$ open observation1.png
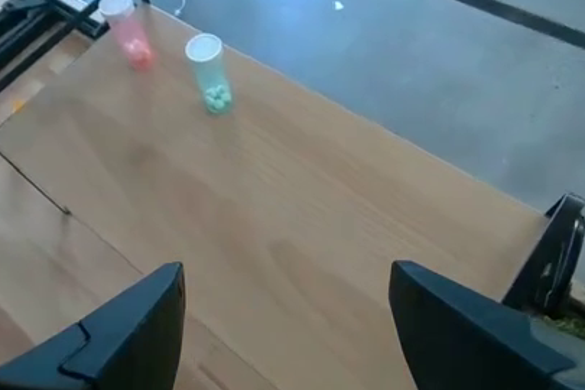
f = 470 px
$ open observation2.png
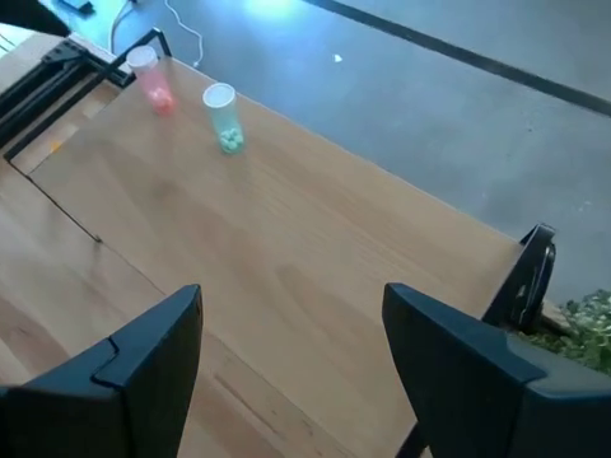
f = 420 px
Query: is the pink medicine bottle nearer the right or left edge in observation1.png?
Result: Left
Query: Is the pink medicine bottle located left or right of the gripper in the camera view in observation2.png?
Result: Left
